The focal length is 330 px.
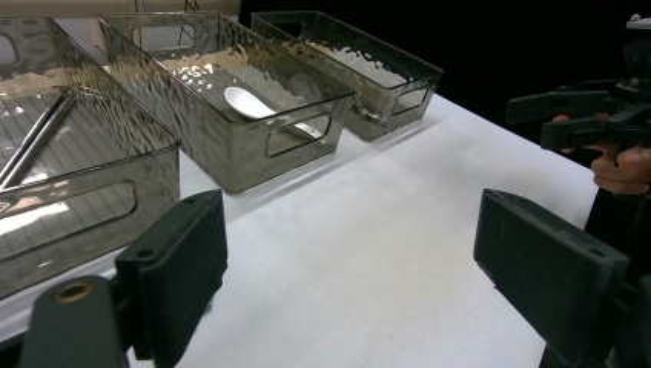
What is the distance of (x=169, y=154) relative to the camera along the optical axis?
8.62 inches

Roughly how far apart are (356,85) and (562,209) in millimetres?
302

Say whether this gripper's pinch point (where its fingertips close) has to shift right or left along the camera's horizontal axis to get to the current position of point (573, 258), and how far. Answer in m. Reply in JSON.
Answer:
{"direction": "right", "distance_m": 0.038}

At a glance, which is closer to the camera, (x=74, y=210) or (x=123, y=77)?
(x=74, y=210)

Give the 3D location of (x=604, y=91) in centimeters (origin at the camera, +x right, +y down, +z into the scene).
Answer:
(26.4, -8.8, 31.4)

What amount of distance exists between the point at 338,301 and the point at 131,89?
326 millimetres

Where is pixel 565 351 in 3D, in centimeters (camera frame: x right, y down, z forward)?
(4.8, 3.4, 6.6)

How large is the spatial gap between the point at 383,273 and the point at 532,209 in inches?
8.18

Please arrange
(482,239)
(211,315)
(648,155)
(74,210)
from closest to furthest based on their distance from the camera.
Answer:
(482,239) < (211,315) < (74,210) < (648,155)

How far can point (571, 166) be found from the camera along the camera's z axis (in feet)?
1.713

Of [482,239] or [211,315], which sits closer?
[482,239]

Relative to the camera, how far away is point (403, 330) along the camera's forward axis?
0.240m

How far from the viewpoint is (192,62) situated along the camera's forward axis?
0.472m

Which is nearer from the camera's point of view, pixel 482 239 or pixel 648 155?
pixel 482 239

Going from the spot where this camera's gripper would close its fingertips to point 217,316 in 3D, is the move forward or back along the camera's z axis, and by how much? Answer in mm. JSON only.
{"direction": "forward", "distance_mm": 103}

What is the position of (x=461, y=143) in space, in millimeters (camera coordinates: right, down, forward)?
(201, -61, 493)

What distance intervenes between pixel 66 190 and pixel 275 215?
15.3cm

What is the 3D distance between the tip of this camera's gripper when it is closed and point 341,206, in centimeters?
21.4

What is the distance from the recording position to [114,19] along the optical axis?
0.381m

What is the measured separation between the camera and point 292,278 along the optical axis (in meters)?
0.252

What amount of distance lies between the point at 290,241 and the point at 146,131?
14.3cm

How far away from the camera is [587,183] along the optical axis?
486 mm

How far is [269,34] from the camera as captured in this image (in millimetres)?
479

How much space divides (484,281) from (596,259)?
0.855ft

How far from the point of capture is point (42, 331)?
0.054m

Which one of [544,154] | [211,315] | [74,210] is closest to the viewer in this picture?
[211,315]

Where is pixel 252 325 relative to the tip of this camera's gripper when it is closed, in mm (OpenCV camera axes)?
(-58, 86, 105)
